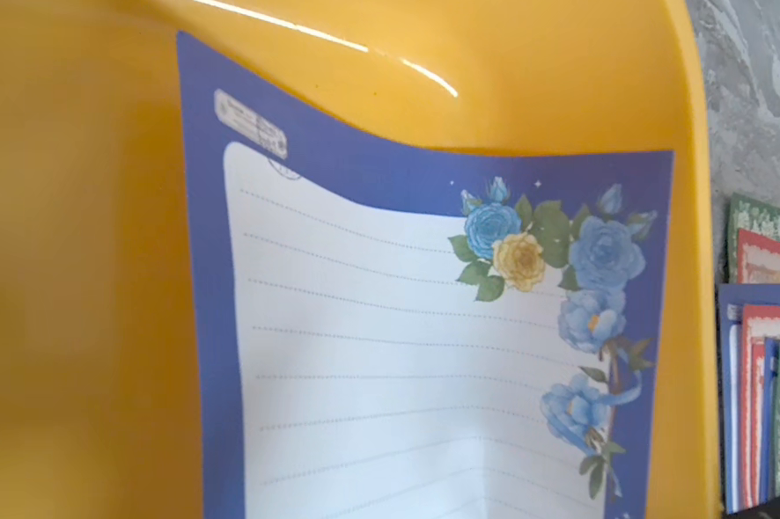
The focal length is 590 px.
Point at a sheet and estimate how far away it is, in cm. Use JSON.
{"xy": [429, 296], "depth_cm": 17.5}
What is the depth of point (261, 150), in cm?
14.5
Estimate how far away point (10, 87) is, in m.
0.12
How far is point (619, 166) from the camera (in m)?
0.16
